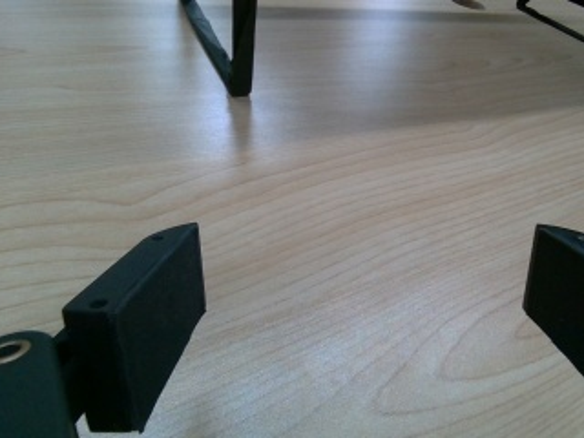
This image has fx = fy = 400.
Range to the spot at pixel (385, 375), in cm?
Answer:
Roughly 14.9 centimetres.
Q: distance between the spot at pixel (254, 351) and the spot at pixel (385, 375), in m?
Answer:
Around 0.051 metres.
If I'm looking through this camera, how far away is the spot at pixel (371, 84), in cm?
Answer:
34.1 centimetres, roughly.
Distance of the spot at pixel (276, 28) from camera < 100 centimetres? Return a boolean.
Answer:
True
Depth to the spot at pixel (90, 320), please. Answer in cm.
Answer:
It's roughly 6.5 centimetres from the lens.
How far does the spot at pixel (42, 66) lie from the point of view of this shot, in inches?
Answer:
It's about 11.8 inches away.
